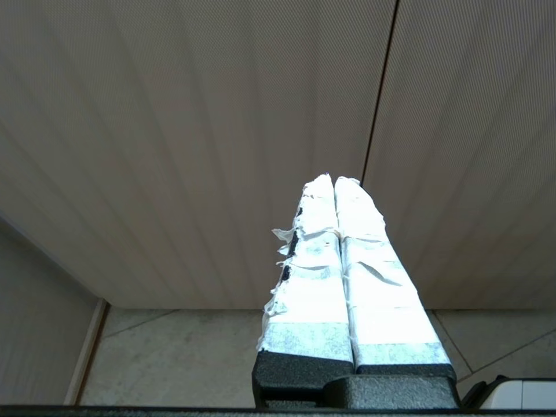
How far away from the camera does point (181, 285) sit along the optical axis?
62.0 cm

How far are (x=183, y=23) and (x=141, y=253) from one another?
0.36 meters

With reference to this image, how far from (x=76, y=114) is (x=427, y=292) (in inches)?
21.92

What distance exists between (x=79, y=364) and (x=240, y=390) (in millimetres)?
291

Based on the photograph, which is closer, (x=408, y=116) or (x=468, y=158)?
(x=408, y=116)

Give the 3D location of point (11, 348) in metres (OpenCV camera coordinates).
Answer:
(-0.371, 0.197, 0.544)

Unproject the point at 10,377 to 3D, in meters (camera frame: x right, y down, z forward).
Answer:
(-0.372, 0.236, 0.543)

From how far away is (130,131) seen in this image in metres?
0.34

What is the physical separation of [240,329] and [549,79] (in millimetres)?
642

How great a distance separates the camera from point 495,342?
2.271 feet

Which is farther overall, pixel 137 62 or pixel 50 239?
pixel 50 239

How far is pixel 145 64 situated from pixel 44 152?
0.528 feet

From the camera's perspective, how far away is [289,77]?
28.3 cm

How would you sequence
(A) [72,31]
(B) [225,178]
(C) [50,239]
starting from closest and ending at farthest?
(A) [72,31]
(B) [225,178]
(C) [50,239]

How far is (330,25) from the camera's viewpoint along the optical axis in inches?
9.77

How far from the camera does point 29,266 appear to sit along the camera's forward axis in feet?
1.91

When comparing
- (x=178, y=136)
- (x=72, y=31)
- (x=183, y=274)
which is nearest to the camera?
(x=72, y=31)

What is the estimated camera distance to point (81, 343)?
0.70m

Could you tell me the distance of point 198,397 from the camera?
26.57 inches

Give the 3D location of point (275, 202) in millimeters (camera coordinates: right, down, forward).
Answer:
(-1, -7, 417)

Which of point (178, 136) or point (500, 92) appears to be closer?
point (500, 92)

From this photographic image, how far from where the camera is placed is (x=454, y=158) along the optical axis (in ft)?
1.14

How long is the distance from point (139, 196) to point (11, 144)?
0.12m
